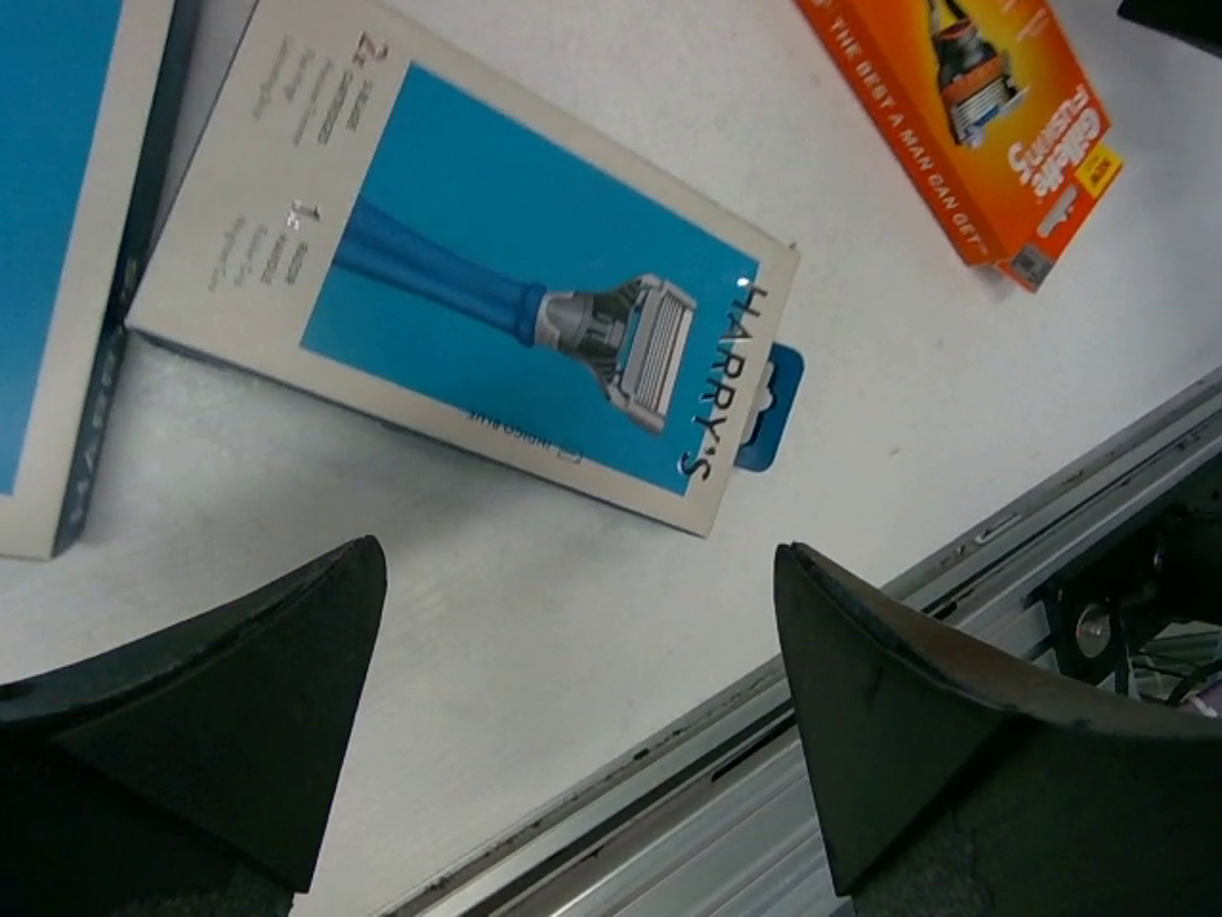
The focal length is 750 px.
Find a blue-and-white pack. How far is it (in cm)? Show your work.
Position in the image: (401, 237)
Endpoints: (199, 147), (769, 352)
Apparent size = √((769 - 199)² + (352 - 147)²) = 606 px
True size ≈ 18.7 cm
Distance = focal length · true size / apparent size = 750 · 18.7 / 606 = 23.1 cm
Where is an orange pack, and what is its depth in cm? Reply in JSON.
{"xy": [974, 86], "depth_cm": 32.2}
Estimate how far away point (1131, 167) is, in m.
0.406
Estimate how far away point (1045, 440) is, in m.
0.390
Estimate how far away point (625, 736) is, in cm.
29.5
